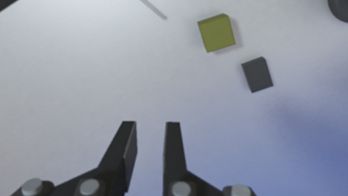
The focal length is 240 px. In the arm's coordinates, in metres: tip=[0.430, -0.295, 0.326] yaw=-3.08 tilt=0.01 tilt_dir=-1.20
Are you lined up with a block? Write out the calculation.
Block: pixel (217, 32)
Spot straight below the gripper: (170, 29)
Error right in the image ~ 0.064 m
Error up in the image ~ 0.003 m
Image right, in the arm's axes = (cos(yaw), sin(yaw)) = (cos(-3.08), sin(-3.08)) = (-0.998, -0.062)
Image up, in the arm's axes = (-sin(yaw), cos(yaw)) = (0.062, -0.998)
Move = error right * image right + error up * image up = 0.064 * (-0.998, -0.062) + 0.003 * (0.062, -0.998) = (-0.064, -0.007) m
Goal = tip + move = (0.430, -0.295) + (-0.064, -0.007) = (0.366, -0.302) m
Distance to move = sqrt((-0.064)**2 + (-0.007)**2) = 0.064 m
Lined up (within 0.02 m)? 0.064 >= 0.02, so no
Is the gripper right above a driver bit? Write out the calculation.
Driver bit: pixel (147, 3)
Spot straight below the gripper: (170, 29)
Error right in the image ~ -0.033 m
Error up in the image ~ 0.039 m
Image right, in the arm's axes = (cos(yaw), sin(yaw)) = (cos(-3.08), sin(-3.08)) = (-0.998, -0.062)
Image up, in the arm's axes = (-sin(yaw), cos(yaw)) = (0.062, -0.998)
Move = error right * image right + error up * image up = -0.033 * (-0.998, -0.062) + 0.039 * (0.062, -0.998) = (0.035, -0.037) m
Goal = tip + move = (0.430, -0.295) + (0.035, -0.037) = (0.465, -0.332) m
Distance to move = sqrt(0.035**2 + (-0.037)**2) = 0.051 m
Lined up (within 0.02 m)? 0.051 >= 0.02, so no
